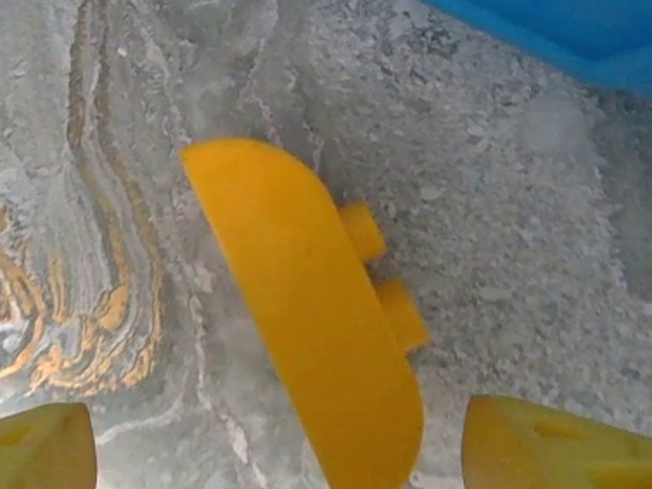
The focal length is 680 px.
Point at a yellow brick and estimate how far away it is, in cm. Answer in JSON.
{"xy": [305, 323], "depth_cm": 10.3}
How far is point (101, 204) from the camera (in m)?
0.140
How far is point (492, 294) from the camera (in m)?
0.131
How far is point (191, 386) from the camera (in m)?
0.137
